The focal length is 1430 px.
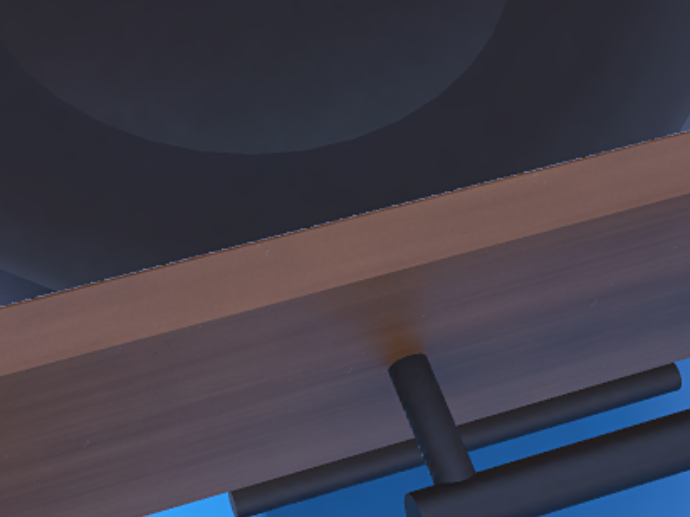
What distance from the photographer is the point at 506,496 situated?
10.12 inches

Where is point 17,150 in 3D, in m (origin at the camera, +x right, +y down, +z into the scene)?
(-0.075, -0.025, 0.324)

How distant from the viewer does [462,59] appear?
0.36 m

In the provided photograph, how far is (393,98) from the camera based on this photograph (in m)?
0.35

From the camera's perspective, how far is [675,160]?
0.833 feet

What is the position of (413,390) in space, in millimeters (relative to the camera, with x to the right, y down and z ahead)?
(13, 25, 268)

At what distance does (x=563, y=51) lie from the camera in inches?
14.01

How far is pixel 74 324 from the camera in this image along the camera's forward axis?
226 millimetres

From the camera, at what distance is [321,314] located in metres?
0.24

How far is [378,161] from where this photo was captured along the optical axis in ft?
1.10

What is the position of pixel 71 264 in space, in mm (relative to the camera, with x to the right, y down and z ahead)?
(-58, 1, 303)

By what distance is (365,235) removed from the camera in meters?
0.24
